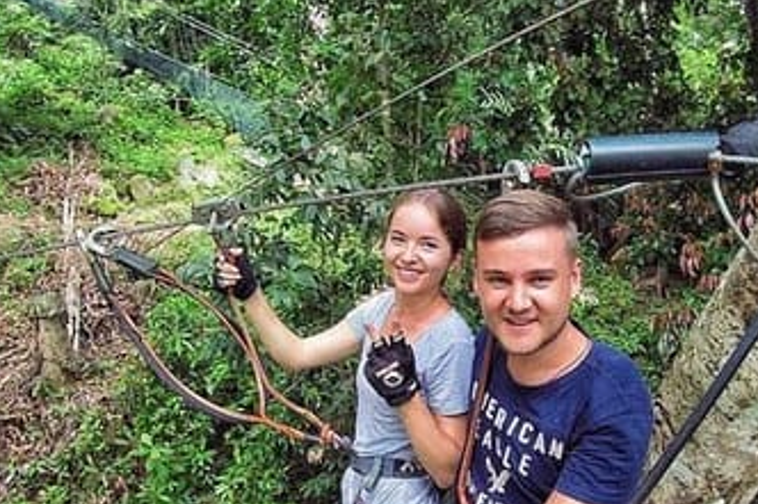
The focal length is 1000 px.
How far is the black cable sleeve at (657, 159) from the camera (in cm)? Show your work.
Opposite edges: (580, 158), (718, 150)
True size ≈ 25.2 cm
Size in the image = √((718 − 580)² + (158 − 150)²) = 138 px
Depth = focal length × true size ÷ size in the image = 1000 × 25.2 ÷ 138 = 182.6 cm
